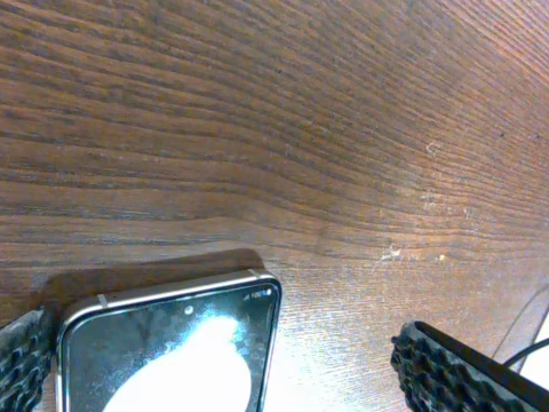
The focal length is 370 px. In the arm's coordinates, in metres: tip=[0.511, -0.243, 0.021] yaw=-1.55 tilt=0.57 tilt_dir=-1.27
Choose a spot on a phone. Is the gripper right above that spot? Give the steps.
Phone: at (166, 343)
Spot straight below the gripper: (194, 302)
Error right in the picture ≈ -0.009 m
Error up in the picture ≈ -0.012 m
Picture right, in the arm's axes = (cos(yaw), sin(yaw)) = (cos(-1.55), sin(-1.55)) = (0.021, -1.000)
Picture up, in the arm's axes = (-sin(yaw), cos(yaw)) = (1.000, 0.021)
Move = error right * picture right + error up * picture up = -0.009 * (0.021, -1.000) + (-0.012) * (1.000, 0.021) = (-0.012, 0.009) m
Goal = tip + move = (0.511, -0.243) + (-0.012, 0.009) = (0.499, -0.234) m
Distance to move = sqrt((-0.012)^2 + 0.009^2) = 0.015 m
Lined up (within 0.02 m)? 0.015 < 0.02, so yes
